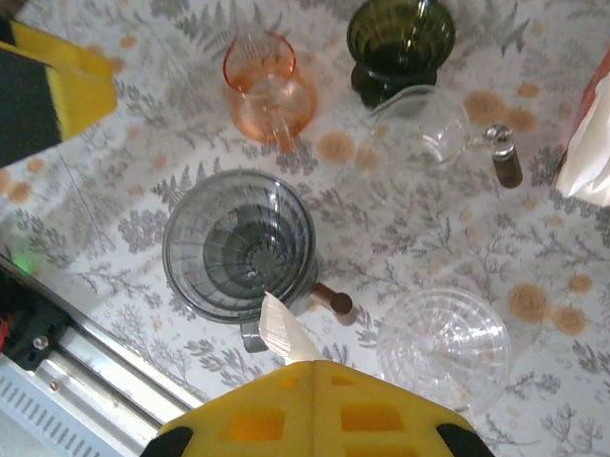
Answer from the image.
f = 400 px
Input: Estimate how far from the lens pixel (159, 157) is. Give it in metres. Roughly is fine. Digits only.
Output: 0.48
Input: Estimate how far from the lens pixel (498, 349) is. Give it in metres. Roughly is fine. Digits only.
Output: 0.38
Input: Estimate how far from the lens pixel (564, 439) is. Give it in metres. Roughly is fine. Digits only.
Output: 0.36
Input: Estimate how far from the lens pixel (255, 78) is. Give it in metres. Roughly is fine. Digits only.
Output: 0.48
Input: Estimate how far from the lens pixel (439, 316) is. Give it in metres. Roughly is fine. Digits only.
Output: 0.40
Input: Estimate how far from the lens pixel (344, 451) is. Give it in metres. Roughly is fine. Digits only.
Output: 0.06
